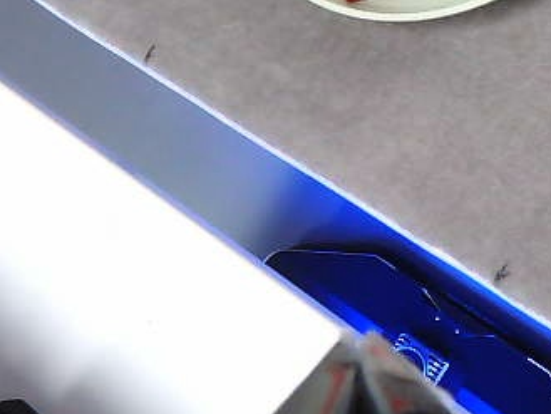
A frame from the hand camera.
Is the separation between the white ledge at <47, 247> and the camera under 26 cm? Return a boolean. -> false
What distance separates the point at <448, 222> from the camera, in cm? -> ~33.4 cm
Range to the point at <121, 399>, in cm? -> ~38.6 cm
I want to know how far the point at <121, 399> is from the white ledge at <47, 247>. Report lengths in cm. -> ~9.3 cm
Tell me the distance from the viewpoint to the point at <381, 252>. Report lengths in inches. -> ~43.0 in
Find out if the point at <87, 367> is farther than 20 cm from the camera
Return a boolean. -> true
